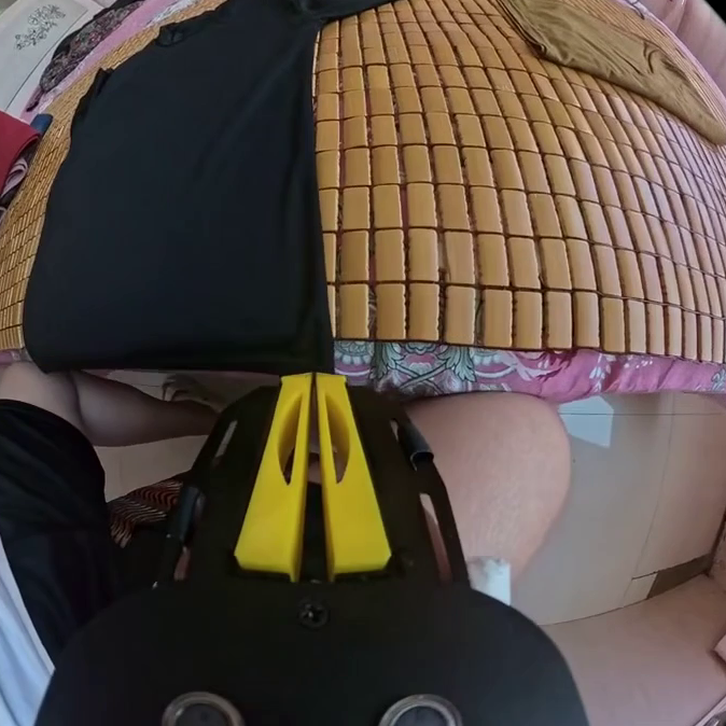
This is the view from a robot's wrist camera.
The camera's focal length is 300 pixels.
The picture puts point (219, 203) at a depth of 21.9cm.
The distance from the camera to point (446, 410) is 23.0cm.
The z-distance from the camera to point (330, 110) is 22.1cm.
